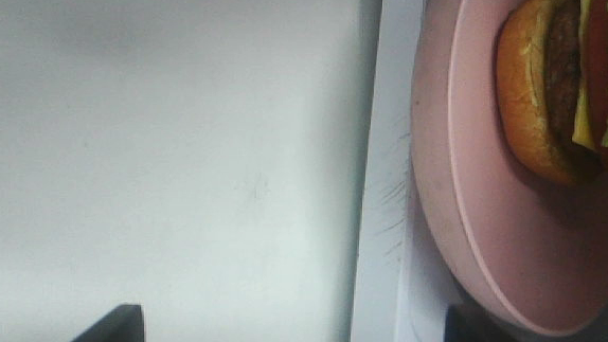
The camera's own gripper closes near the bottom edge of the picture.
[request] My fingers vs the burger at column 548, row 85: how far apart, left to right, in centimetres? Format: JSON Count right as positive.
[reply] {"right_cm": 13.0}
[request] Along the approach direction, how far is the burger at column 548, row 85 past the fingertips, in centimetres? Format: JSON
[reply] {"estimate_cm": 16.8}
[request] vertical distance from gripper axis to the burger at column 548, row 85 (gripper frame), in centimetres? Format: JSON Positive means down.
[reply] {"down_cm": -3.2}
